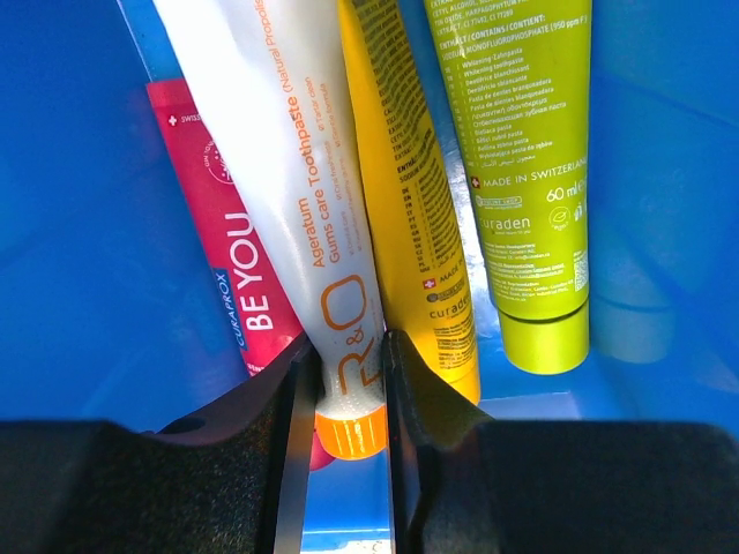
Question: Distance of the spot at pixel (87, 184) from the lens? (Unit: inches)
Answer: about 4.3 inches

Question: Distance of the spot at pixel (520, 248) from the lens? (Unit: inches)
Answer: about 5.1 inches

Question: Distance of the spot at pixel (2, 191) from the lens? (Unit: inches)
Answer: about 3.5 inches

Question: Distance of the spot at pixel (622, 104) from the lens? (Unit: inches)
Answer: about 4.3 inches

Question: Distance of the spot at pixel (602, 176) from the lens? (Unit: inches)
Answer: about 4.9 inches

Question: Distance of the spot at pixel (240, 515) from the lens? (Unit: inches)
Answer: about 2.4 inches

